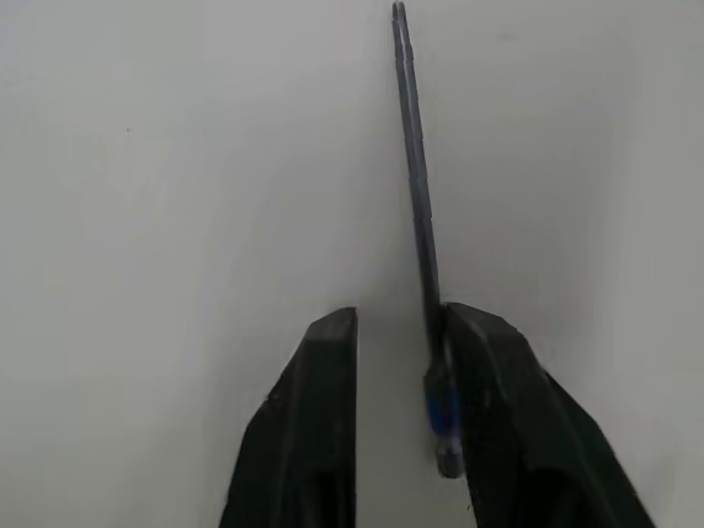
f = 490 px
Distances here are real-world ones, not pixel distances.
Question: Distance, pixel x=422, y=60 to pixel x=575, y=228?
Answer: 4.5 centimeters.

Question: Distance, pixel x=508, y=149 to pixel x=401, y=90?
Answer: 2.4 centimeters.

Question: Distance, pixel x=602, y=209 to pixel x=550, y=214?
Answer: 1.0 centimeters.

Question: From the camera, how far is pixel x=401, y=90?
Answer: 9.4 centimeters.

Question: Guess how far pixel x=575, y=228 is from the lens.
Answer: 9.9 centimeters.

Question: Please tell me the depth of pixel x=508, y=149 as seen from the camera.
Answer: 9.7 centimeters.

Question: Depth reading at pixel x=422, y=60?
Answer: 9.4 centimeters.

